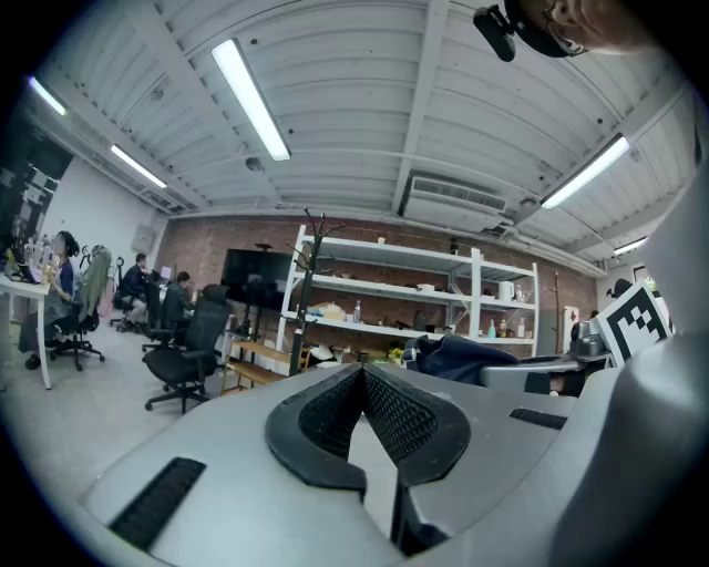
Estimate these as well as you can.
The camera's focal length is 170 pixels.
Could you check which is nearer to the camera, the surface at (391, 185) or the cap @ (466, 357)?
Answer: the cap @ (466, 357)
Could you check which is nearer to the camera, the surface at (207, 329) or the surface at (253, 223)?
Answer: the surface at (207, 329)
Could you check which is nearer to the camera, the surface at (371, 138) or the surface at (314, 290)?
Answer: the surface at (371, 138)
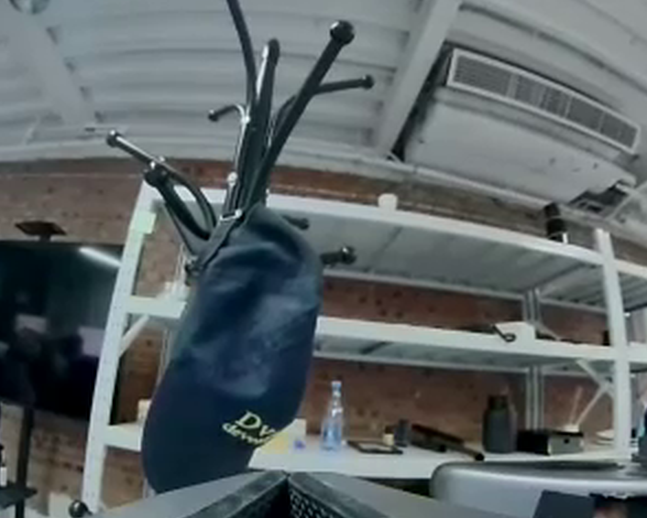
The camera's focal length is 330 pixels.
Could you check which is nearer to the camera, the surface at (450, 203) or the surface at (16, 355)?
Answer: the surface at (16, 355)
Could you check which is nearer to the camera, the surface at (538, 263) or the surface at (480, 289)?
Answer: the surface at (538, 263)
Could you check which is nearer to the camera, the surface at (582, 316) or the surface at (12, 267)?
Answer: the surface at (12, 267)
